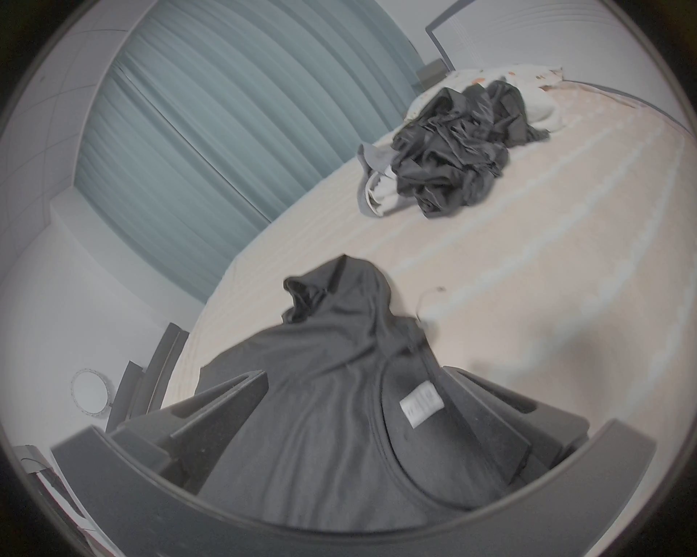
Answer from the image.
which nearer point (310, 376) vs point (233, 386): Point (233, 386)
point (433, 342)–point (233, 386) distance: 14.7 centimetres
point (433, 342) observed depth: 14.8 centimetres
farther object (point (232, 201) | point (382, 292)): Point (232, 201)
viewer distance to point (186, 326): 181.0 centimetres
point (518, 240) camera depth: 14.4 centimetres
